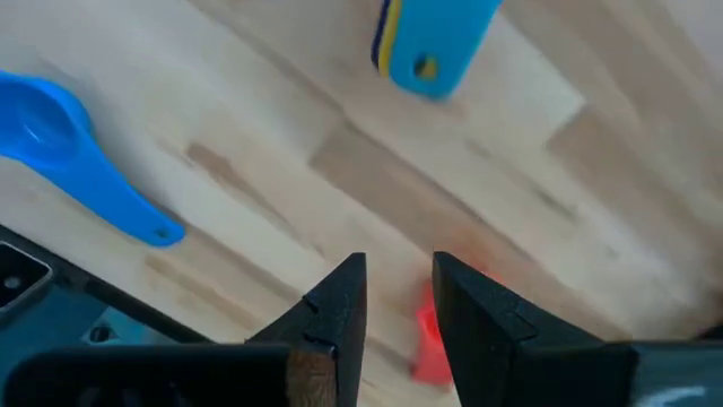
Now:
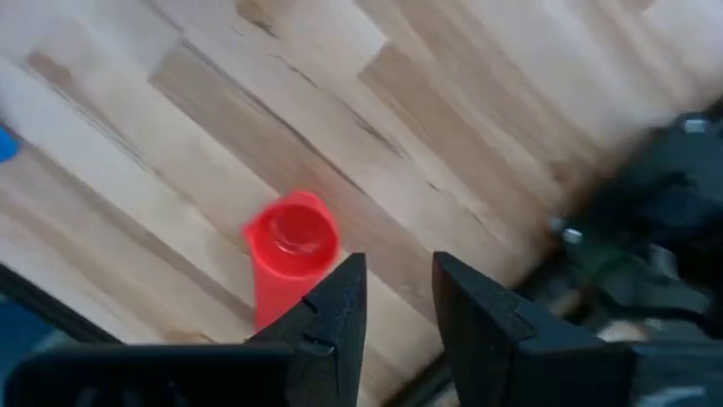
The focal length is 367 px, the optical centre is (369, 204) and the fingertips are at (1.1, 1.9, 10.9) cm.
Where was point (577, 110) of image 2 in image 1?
out of view
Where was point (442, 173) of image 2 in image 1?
[625, 237]
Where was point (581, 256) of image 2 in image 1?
out of view
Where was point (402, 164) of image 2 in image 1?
[580, 230]
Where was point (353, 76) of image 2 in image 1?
[539, 145]
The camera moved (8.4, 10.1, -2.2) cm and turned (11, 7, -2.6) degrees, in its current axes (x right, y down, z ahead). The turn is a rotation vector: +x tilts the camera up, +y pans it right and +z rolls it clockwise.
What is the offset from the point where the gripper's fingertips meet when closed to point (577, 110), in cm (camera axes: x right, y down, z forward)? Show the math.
In image 1: out of view, so can't triangulate
Depth by eye: about 26.4 cm
Right of the camera = (x - centre x) * depth / focal length = (577 - 369) * 26.4 / 367 = 15.0 cm
Down from the camera = (y - centre y) * depth / focal length = (110 - 204) * 26.4 / 367 = -6.8 cm
Offset = (right, down, depth) - fingertips = (15.0, -6.8, 26.4) - (1.1, 1.9, 10.9) = (13.9, -8.7, 15.5) cm
Between the fingers? no
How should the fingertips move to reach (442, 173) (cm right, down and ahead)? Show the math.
In image 1: (625, 237)
Lens distortion: small
Without the rotation = (625, 237) rotated by (-11, -7, 2.6) degrees = (568, 315)
Parallax in y = 315 - 173 = 142 px
Pixels from centre = 315 - 204 = 111 px
Depth = (focal length * move down - pixels from centre * move ahead) / parallax = (367 * 10.1 - 111 * (-2.2)) / 142 = (3706.7 - (-244.2)) / 142 = 3950.9 / 142 = 27.8 cm
Right of the camera = (x - centre x) * depth / focal length = (442 - 369) * 27.8 / 367 = 5.5 cm
Down from the camera = (y - centre y) * depth / focal length = (173 - 204) * 27.8 / 367 = -2.3 cm
Offset = (right, down, depth) - fingertips = (5.5, -2.3, 27.8) - (1.1, 1.9, 10.9) = (4.4, -4.2, 16.9) cm
Between the fingers? no
